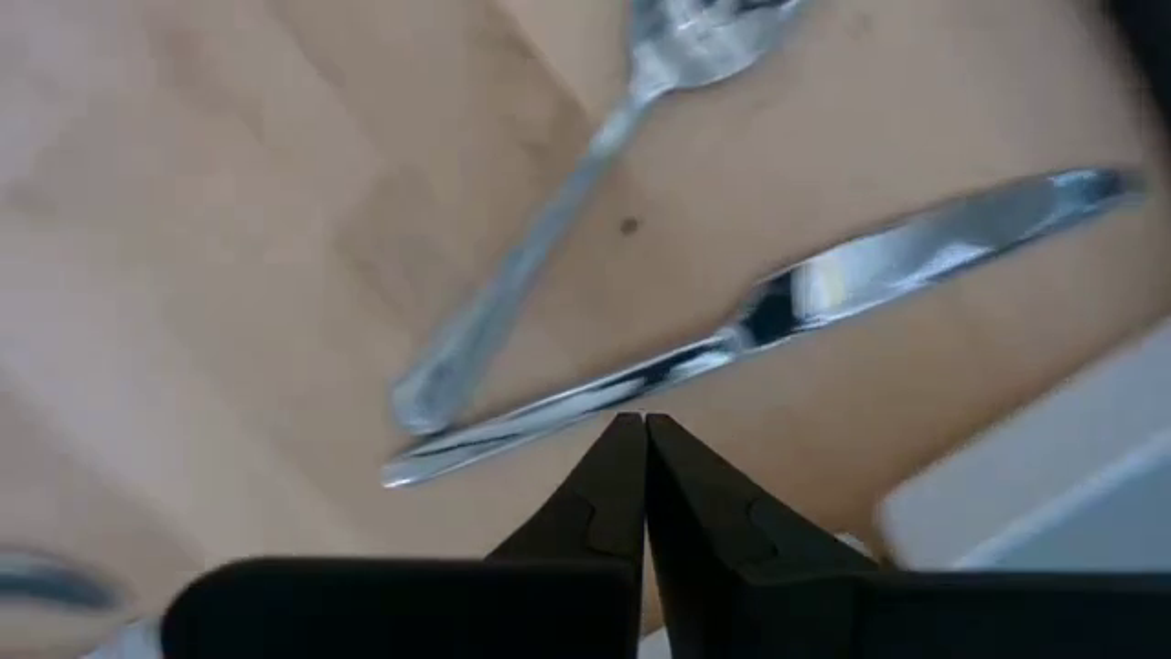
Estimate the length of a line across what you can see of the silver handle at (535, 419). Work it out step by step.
Real span: about 11.5 cm
Opposite edges: (383, 477), (739, 343)
Apparent span = sqrt((739 - 383)^2 + (477 - 343)^2) = 380 px
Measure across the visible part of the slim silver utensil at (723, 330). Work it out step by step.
Real span: about 21.8 cm
Opposite edges: (383, 471), (1116, 170)
Apparent span = sqrt((1116 - 383)^2 + (471 - 170)^2) = 792 px
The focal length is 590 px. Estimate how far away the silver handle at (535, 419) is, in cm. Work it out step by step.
Depth = focal length * real span / apparent span = 590 * 11.5 / 380 = 17.9 cm
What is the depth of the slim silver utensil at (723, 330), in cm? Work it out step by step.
Depth = focal length * real span / apparent span = 590 * 21.8 / 792 = 16.2 cm
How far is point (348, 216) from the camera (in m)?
0.160
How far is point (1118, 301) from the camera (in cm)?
15.9
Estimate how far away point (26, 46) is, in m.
0.150
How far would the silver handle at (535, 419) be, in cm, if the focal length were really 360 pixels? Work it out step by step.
Depth = focal length * real span / apparent span = 360 * 11.5 / 380 = 10.9 cm
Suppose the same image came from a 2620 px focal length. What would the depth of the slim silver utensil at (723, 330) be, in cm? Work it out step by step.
Depth = focal length * real span / apparent span = 2620 * 21.8 / 792 = 72.1 cm
